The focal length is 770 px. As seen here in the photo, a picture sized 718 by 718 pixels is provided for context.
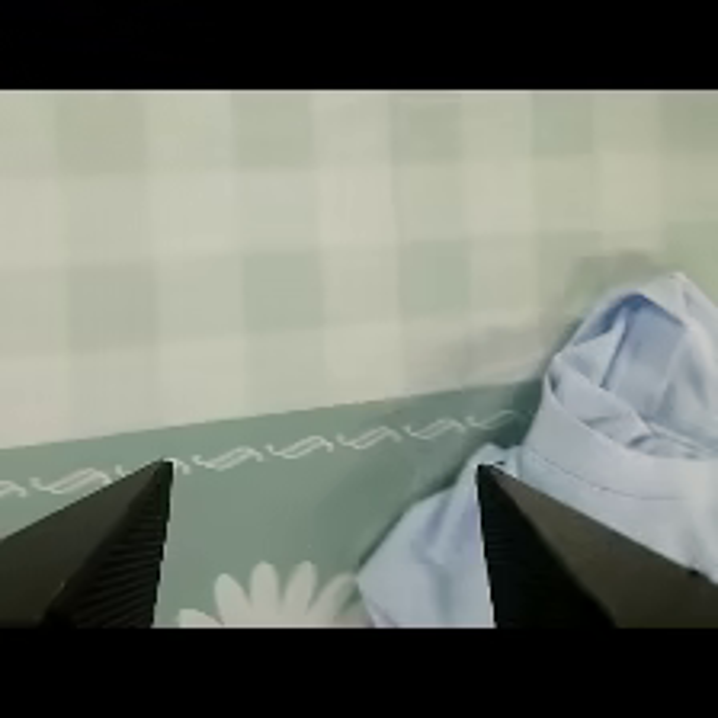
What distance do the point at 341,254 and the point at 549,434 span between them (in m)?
0.135

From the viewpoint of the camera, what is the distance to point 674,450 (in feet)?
1.318

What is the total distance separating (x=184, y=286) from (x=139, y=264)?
2.2cm

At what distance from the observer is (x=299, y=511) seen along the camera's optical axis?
0.362 meters

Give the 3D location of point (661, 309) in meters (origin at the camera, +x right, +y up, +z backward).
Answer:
(0.168, 0.032, -0.394)

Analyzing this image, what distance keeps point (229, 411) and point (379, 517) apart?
0.297 ft

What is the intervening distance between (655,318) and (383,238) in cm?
14.8

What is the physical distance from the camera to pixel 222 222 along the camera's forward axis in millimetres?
348

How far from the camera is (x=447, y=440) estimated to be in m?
0.383

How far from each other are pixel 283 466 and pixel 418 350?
0.086 meters

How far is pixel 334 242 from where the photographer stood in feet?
1.191

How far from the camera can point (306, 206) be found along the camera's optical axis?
359mm

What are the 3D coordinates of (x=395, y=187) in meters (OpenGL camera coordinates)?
(0.030, 0.089, -0.371)

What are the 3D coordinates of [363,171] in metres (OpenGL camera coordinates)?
(0.014, 0.095, -0.366)

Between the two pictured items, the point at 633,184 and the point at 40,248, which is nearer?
the point at 40,248

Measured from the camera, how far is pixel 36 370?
0.326m

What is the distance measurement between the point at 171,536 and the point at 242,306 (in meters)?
0.108

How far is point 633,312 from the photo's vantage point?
1.299 feet

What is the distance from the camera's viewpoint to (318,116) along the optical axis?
1.180 ft
